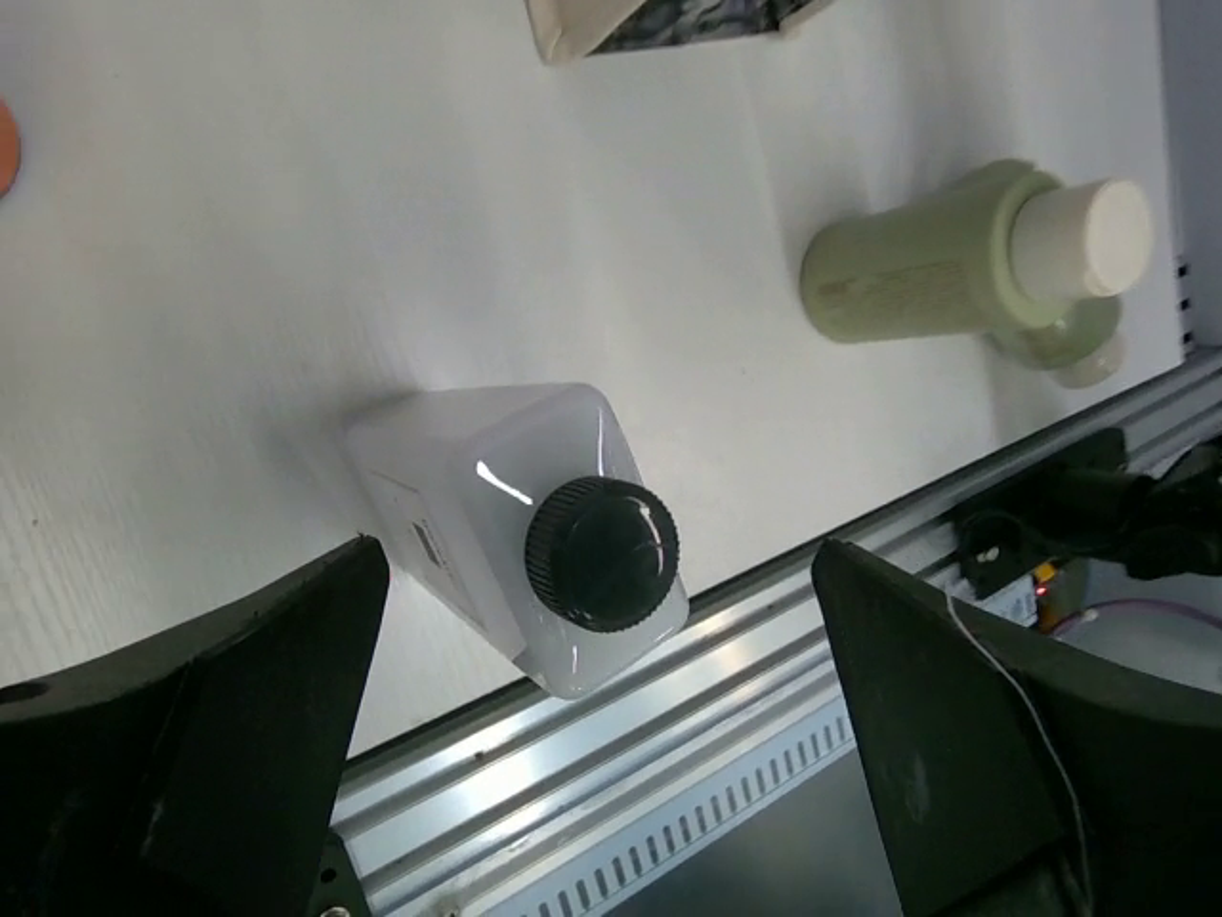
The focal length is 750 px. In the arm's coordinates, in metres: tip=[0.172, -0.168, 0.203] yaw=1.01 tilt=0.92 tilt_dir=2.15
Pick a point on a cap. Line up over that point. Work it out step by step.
Cap: at (600, 535)
Spot straight below the gripper: (569, 549)
Gap right in the image ≈ 0.007 m
Gap up in the image ≈ 0.003 m
Image right, in the arm's axes = (cos(yaw), sin(yaw)) = (cos(1.01), sin(1.01)) = (0.532, 0.847)
Image up, in the arm's axes = (-sin(yaw), cos(yaw)) = (-0.847, 0.532)
Move = gap right * image right + gap up * image up = 0.007 * (0.532, 0.847) + 0.003 * (-0.847, 0.532) = (0.001, 0.008) m
Goal = tip + move = (0.172, -0.168) + (0.001, 0.008) = (0.173, -0.160) m
Distance to move = sqrt(0.001^2 + 0.008^2) = 0.008 m
Lined up before the move (within 0.02 m)? 0.008 < 0.02, so yes
